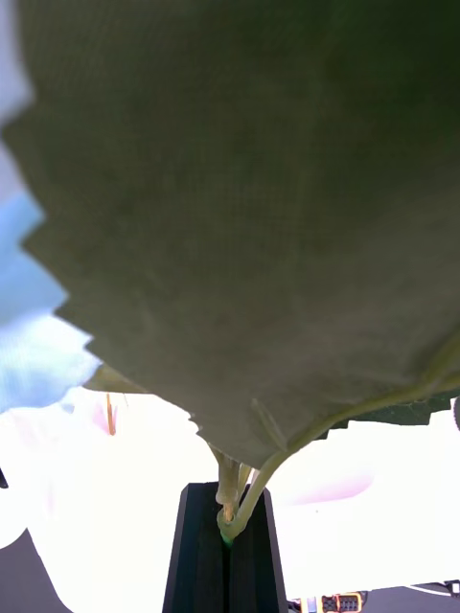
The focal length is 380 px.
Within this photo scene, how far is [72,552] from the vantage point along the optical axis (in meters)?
0.430

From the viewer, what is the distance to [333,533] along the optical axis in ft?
1.262

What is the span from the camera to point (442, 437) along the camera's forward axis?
13.73 inches

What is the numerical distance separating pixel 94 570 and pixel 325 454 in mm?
305

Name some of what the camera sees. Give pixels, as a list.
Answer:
- thin green stem [231,498]

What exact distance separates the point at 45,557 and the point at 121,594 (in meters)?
0.099

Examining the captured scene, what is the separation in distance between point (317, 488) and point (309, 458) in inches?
1.40

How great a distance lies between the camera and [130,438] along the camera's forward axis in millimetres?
367

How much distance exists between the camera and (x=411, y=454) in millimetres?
356

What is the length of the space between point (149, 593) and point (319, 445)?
0.274 meters

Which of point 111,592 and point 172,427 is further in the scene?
point 111,592

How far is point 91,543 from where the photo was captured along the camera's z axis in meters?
0.423

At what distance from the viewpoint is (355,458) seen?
0.364 m

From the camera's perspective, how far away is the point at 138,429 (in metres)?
0.364

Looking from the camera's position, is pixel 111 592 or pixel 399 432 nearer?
pixel 399 432

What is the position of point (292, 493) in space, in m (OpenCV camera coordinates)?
(0.066, 0.191, 0.381)

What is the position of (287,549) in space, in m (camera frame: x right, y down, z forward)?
(0.064, 0.258, 0.395)
